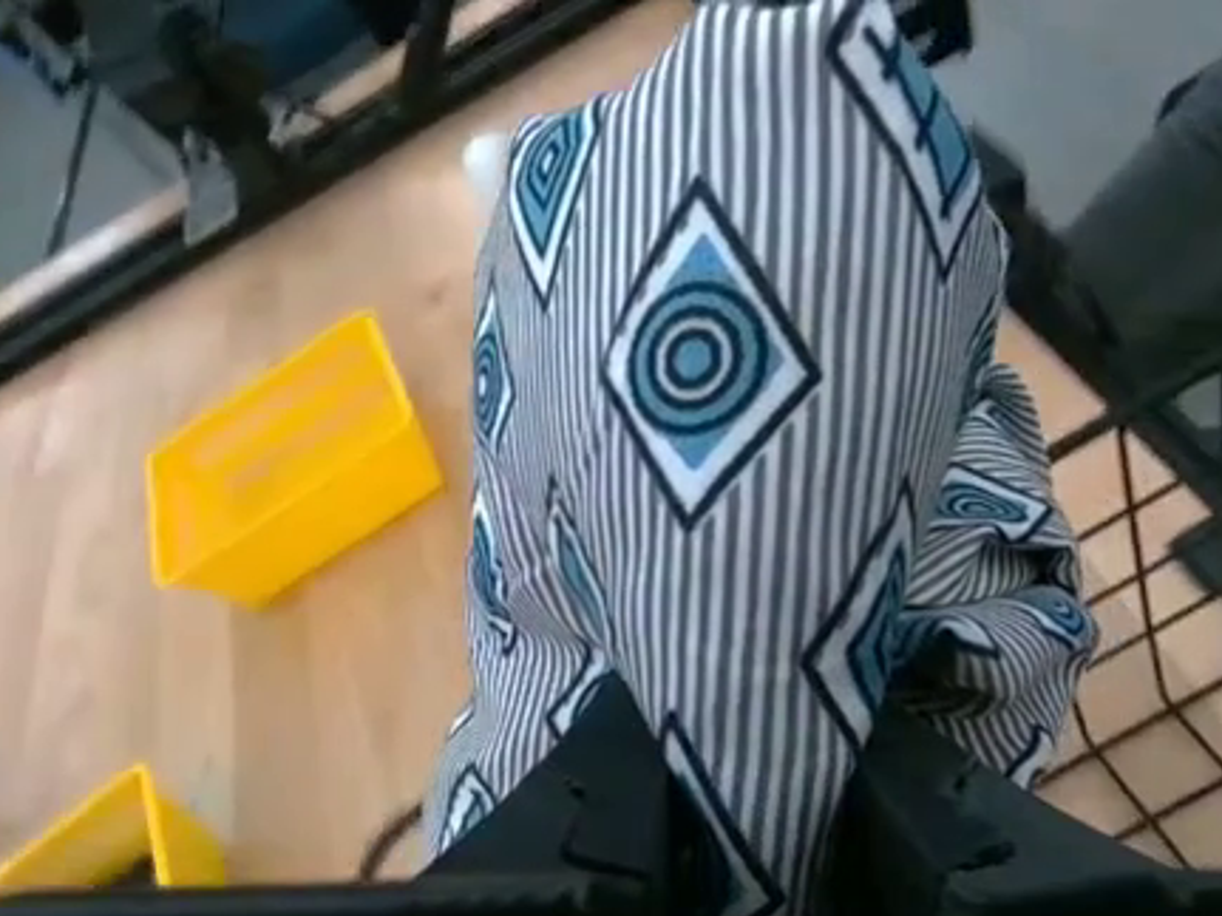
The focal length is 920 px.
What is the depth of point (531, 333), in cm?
9.4
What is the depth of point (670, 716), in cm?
7.8
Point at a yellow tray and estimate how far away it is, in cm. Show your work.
Position in the image: (333, 421)
Edges: (151, 563), (404, 395)
Apparent size = √((404 - 151)² + (563 - 395)²) = 304 px
Physical size ≈ 16.1 cm
Distance from the camera = focal length × physical size / apparent size = 920 × 16.1 / 304 = 48.7 cm
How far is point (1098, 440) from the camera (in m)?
0.369
